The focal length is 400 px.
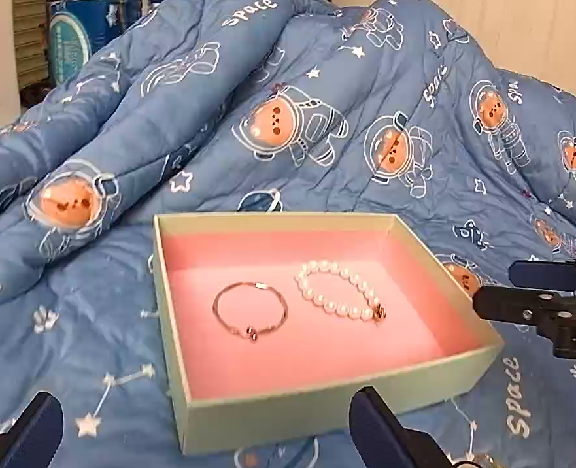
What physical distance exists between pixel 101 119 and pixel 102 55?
10.1 cm

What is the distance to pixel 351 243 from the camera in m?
0.334

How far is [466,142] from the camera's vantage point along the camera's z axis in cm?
49.9

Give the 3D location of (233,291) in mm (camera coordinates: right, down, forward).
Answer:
(-39, 41, 283)

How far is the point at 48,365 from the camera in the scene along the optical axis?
182 mm

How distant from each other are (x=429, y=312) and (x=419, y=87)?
27.2 cm

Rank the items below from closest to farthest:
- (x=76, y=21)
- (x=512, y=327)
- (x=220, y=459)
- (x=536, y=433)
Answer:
1. (x=220, y=459)
2. (x=536, y=433)
3. (x=512, y=327)
4. (x=76, y=21)

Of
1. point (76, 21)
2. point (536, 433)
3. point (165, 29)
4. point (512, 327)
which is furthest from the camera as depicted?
point (76, 21)

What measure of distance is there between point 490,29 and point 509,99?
862 millimetres

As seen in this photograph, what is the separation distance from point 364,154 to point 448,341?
22.1cm

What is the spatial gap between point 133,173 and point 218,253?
92mm

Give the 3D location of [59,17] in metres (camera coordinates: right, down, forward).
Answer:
(-0.302, -0.325, 0.444)

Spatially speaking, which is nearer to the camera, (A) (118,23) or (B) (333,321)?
(B) (333,321)

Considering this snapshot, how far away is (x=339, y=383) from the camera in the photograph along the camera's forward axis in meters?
0.173

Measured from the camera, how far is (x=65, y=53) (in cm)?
47.3

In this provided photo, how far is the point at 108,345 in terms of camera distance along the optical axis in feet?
0.685

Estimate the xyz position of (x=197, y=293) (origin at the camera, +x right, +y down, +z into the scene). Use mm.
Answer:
(-62, 41, 272)

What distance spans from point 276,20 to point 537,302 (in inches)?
15.05

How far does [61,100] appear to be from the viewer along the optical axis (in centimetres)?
33.1

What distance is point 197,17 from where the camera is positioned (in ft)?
1.361

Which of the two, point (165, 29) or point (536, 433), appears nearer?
point (536, 433)

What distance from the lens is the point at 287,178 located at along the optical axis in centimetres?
39.6

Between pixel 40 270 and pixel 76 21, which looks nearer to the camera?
pixel 40 270
